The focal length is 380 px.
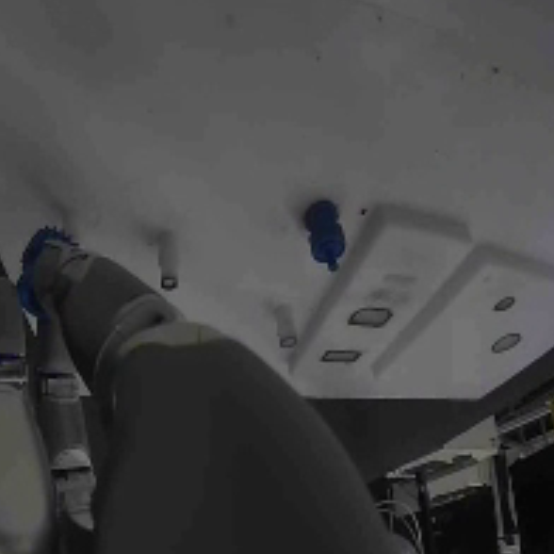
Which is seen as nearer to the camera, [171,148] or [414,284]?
[171,148]

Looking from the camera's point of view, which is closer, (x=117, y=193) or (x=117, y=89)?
(x=117, y=89)

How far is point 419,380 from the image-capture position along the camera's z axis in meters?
0.30

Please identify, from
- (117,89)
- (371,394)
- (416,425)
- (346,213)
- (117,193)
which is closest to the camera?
(117,89)

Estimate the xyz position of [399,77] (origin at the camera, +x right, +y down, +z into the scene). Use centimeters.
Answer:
(4.2, -5.1, 12.4)

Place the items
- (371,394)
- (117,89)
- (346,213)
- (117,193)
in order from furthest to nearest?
(371,394) > (346,213) > (117,193) > (117,89)

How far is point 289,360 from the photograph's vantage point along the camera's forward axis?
247 mm

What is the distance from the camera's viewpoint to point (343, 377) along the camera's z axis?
0.27 metres

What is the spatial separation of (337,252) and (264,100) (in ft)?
0.18

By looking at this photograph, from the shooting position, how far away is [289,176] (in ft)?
0.48

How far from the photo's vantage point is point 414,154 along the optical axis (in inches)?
5.79

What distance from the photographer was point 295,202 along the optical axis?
6.12 inches

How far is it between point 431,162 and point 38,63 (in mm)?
137

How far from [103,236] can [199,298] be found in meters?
0.06

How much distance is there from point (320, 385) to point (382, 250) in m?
0.13

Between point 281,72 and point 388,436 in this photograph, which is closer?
point 281,72

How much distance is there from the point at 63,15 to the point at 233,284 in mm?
120

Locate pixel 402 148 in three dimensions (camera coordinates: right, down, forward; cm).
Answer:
(4.8, -3.8, 14.5)

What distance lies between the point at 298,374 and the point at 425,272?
103 mm

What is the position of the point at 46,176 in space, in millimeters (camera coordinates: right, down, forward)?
(-77, -33, 118)

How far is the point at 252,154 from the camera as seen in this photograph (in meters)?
0.14

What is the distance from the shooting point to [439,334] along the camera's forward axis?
0.24 m

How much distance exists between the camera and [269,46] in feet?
0.36
